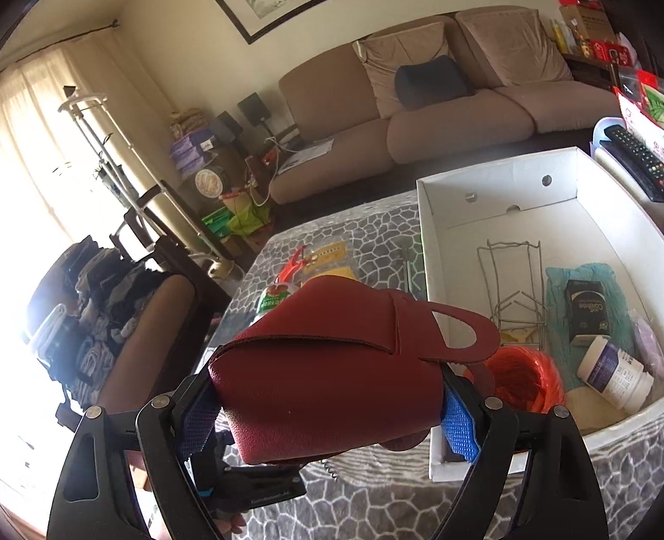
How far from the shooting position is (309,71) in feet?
4.021

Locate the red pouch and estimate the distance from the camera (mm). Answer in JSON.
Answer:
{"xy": [333, 375], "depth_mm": 84}

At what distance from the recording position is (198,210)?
1.815m

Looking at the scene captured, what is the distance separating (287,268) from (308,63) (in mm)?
1408

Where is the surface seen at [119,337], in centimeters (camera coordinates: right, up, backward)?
(-78.6, -24.8, -71.9)

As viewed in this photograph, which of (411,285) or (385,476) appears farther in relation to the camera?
(411,285)

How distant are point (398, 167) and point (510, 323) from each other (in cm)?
84.7

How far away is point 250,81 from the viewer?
1.428 m

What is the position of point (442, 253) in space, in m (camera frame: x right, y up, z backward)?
(0.170, 0.026, -0.382)

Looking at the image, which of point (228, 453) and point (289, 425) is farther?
point (228, 453)

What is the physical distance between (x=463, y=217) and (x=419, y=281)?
138mm

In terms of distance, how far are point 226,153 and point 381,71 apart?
1.169m

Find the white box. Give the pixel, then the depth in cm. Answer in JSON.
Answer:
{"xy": [482, 204], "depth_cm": 37.2}

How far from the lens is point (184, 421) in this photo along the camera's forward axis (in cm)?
6.3

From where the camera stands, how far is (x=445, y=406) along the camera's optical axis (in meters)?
0.082

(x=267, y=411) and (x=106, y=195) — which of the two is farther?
(x=106, y=195)

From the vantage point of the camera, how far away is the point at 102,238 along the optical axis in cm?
105.4

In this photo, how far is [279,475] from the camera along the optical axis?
0.172 m

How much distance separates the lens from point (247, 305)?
555mm
